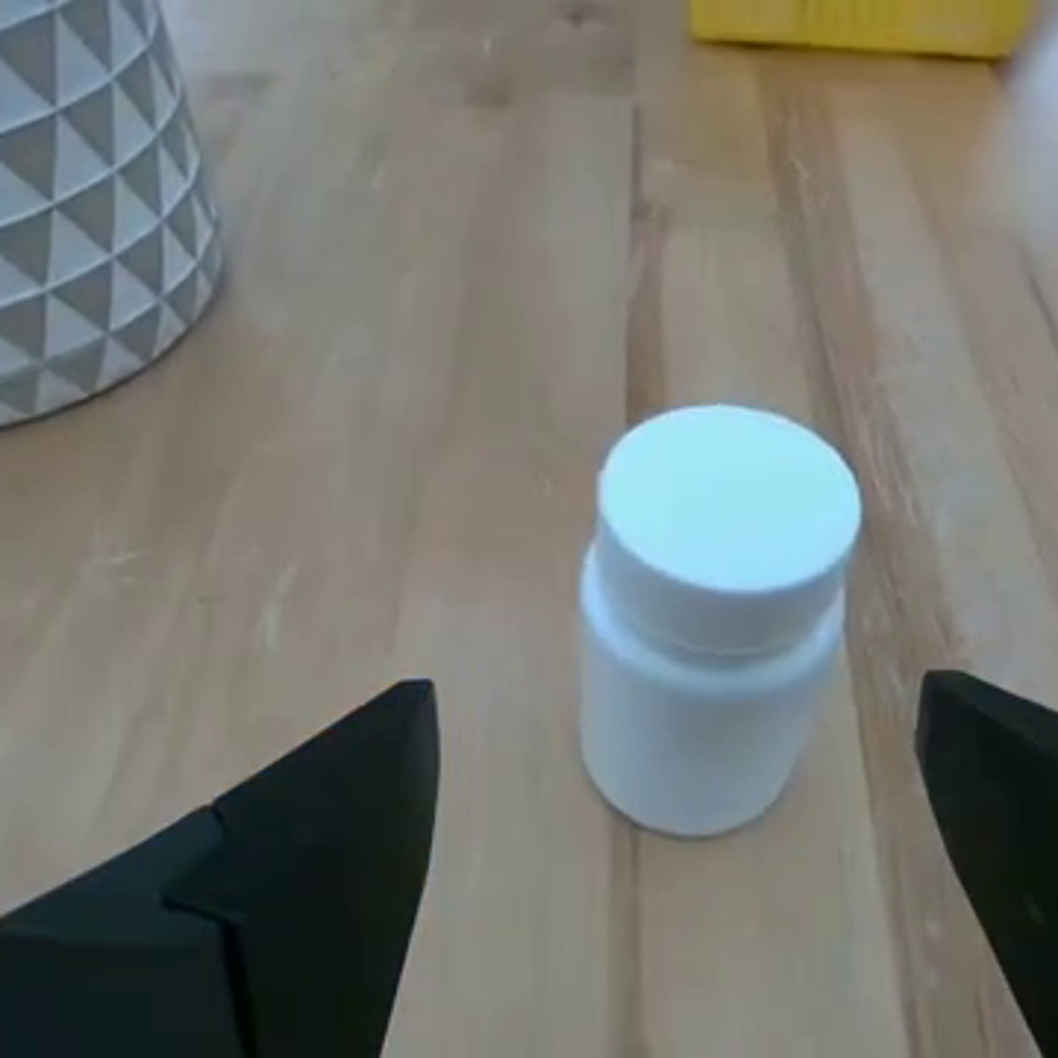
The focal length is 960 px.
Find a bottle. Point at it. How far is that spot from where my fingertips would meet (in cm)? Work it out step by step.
Where the fingertips would meet: pixel (672, 705), depth ≈ 11.0 cm
Bottle: pixel (730, 509), depth ≈ 13.5 cm
Forward = object depth - fingertip depth = 13.5 - 11.0 = 2.5 cm
Right of the fingertips ≈ 1.1 cm
Down from the fingertips ≈ -2.3 cm
Distance = √(forward² + right² + down²) = √(2.5² + 1.1² + (-2.3)²) = 3.6 cm
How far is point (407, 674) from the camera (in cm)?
20.4
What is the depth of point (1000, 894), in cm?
8.9
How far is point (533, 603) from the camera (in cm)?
21.7
